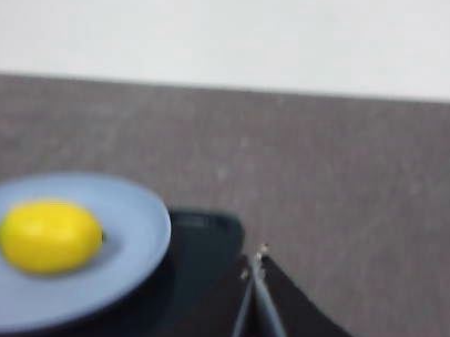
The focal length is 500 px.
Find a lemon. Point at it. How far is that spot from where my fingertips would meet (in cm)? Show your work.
Where the fingertips would meet: at (257, 291), depth: about 12.3 cm
Lemon: at (47, 236), depth: about 36.7 cm
Forward = object depth - fingertip depth = 36.7 - 12.3 = 24.4 cm
Right of the fingertips: about -15.2 cm
Down from the fingertips: about 1.8 cm
Distance = sqrt(forward^2 + right^2 + down^2) = sqrt(24.4^2 + (-15.2)^2 + 1.8^2) = 28.8 cm
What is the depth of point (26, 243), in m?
0.364
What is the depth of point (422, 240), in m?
0.462
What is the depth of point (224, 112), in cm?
69.9
